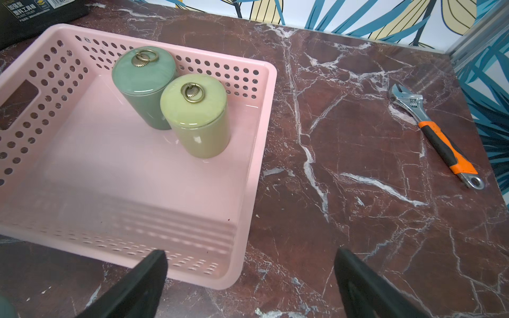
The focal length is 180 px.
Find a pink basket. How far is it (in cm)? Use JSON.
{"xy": [106, 193], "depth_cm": 25.3}
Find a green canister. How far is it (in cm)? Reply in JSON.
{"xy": [144, 72], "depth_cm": 22.3}
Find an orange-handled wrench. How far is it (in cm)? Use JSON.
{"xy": [402, 96], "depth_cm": 33.2}
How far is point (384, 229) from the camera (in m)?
0.252
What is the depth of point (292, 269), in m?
0.228
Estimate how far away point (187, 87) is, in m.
0.204
